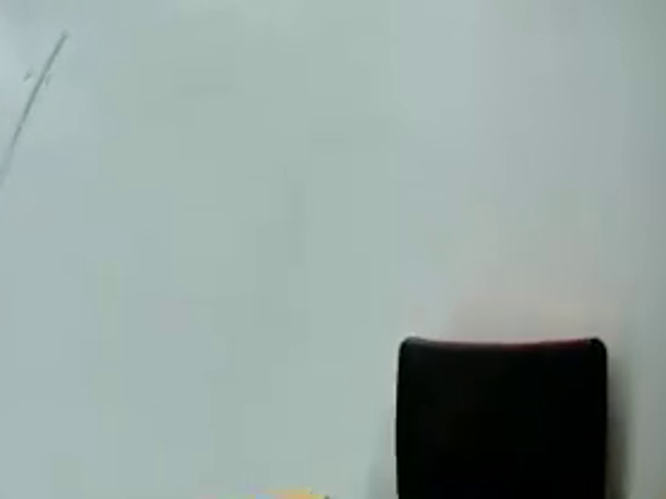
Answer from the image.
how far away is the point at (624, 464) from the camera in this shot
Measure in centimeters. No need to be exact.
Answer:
12
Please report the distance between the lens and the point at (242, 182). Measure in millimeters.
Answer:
214
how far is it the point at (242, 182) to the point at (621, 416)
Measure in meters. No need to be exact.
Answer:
0.17
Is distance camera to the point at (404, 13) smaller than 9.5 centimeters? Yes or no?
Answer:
No
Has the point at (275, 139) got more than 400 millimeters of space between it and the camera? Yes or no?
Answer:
No
